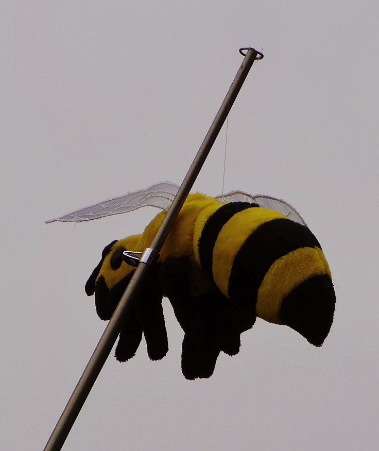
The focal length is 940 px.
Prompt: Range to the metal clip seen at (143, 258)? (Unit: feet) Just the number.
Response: 4.8

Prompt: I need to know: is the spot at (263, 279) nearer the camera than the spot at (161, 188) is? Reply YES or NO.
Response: YES.

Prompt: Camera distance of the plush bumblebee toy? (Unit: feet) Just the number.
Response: 4.6

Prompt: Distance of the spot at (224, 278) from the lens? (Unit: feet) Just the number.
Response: 4.5

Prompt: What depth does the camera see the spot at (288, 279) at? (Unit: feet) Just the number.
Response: 4.2

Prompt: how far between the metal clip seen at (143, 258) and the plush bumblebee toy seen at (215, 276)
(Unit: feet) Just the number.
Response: 0.4

